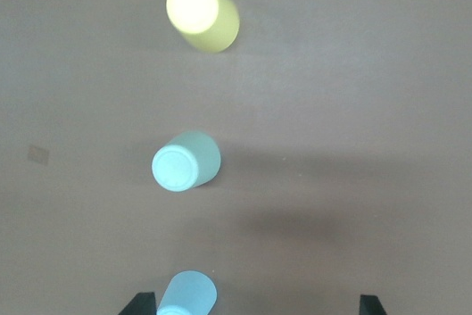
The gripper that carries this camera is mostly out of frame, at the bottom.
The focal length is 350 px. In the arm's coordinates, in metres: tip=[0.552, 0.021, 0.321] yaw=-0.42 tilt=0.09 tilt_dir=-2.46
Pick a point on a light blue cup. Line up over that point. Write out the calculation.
Light blue cup: at (187, 162)
Where the gripper would land: (283, 174)
Error right in the image ≈ -0.108 m
Error up in the image ≈ 0.031 m
Image right, in the arm's axes = (cos(yaw), sin(yaw)) = (cos(-0.42), sin(-0.42)) = (0.913, -0.408)
Image up, in the arm's axes = (-sin(yaw), cos(yaw)) = (0.408, 0.913)
Move = error right × image right + error up × image up = -0.108 × (0.913, -0.408) + 0.031 × (0.408, 0.913) = (-0.086, 0.072) m
New position = tip + move = (0.552, 0.021) + (-0.086, 0.072) = (0.466, 0.093) m
Length of the move = √((-0.086)² + 0.072²) = 0.112 m
Lined up to begin with (within 0.02 m)? 0.112 ≥ 0.02, so no
